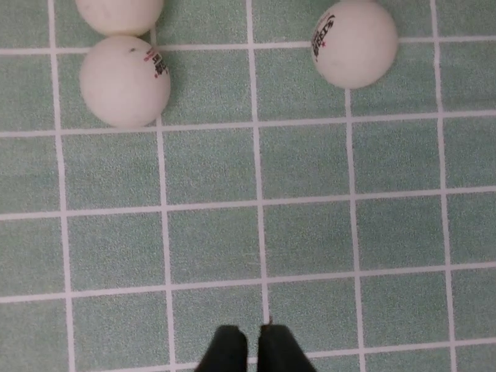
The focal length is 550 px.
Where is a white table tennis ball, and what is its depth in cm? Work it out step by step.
Pixel: (354, 35)
Edges: (311, 44), (397, 44)
Apparent size = 397 - 311 = 86 px
True size ≈ 3.9 cm
Depth = focal length × true size / apparent size = 550 × 3.9 / 86 = 24.9 cm
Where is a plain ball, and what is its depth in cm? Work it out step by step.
Pixel: (117, 23)
Edges: (83, 18), (158, 18)
Apparent size = 158 - 83 = 75 px
True size ≈ 3.3 cm
Depth = focal length × true size / apparent size = 550 × 3.3 / 75 = 24.2 cm
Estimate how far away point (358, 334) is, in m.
0.280
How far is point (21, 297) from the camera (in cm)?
26.4
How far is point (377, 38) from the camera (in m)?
0.246
